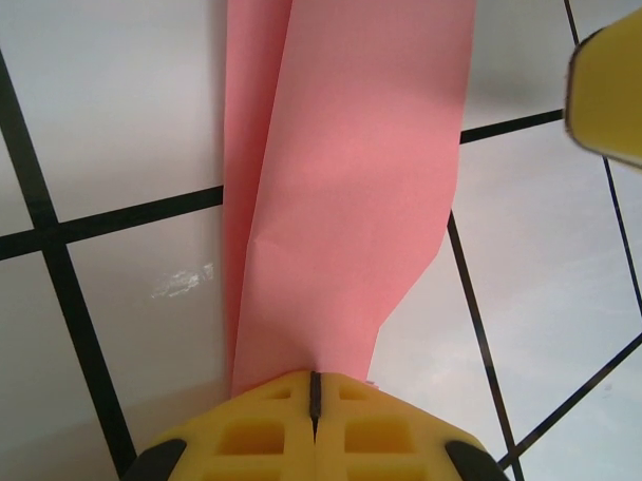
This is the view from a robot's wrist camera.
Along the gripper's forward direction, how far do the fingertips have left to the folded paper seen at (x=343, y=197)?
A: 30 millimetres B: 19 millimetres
A

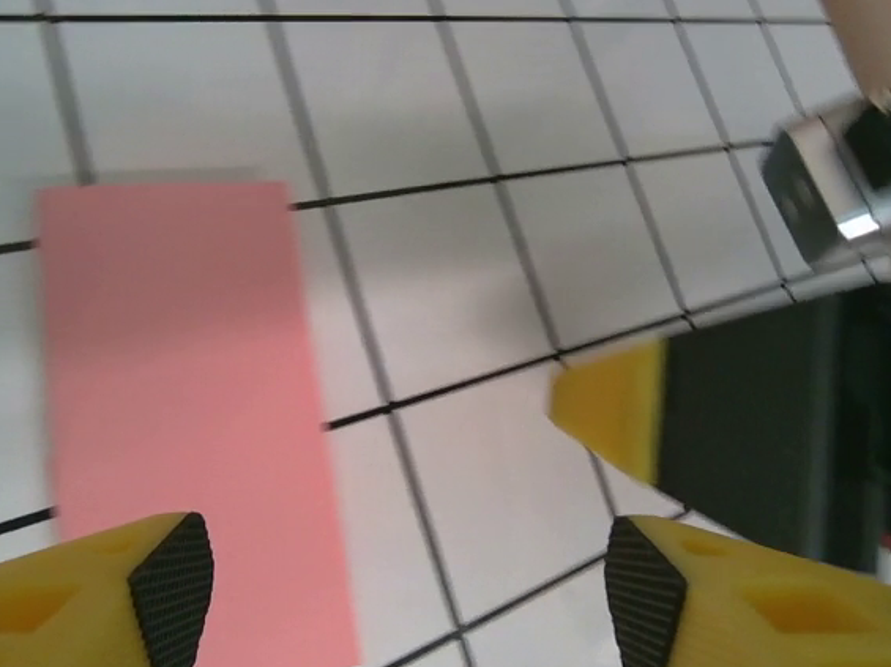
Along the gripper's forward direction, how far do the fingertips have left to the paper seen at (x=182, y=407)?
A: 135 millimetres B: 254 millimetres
A

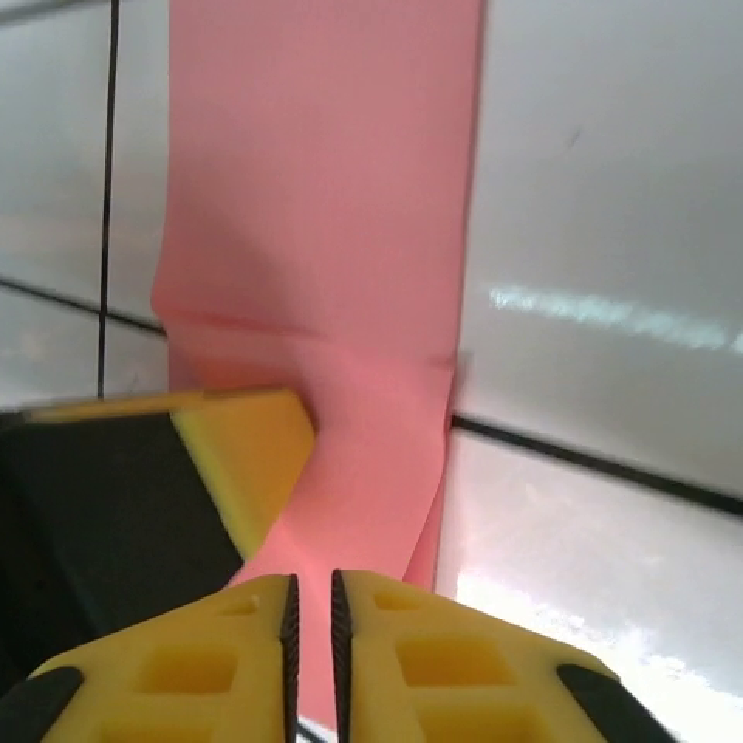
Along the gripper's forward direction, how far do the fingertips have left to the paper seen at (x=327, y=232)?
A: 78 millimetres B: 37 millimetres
A

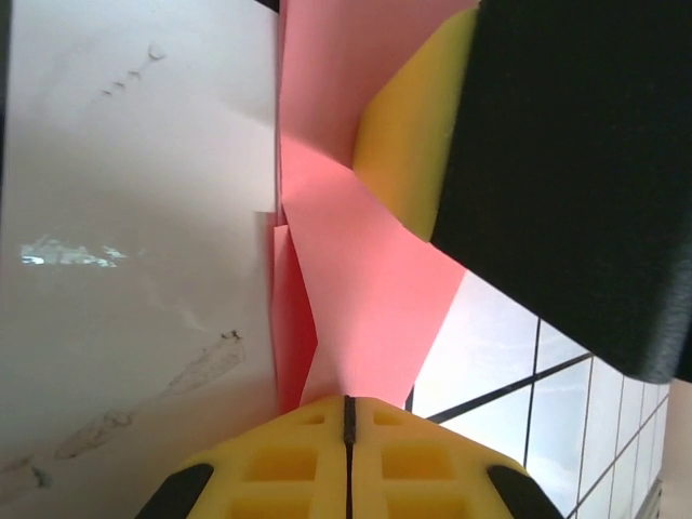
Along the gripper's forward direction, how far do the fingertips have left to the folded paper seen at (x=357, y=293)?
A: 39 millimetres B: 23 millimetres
B

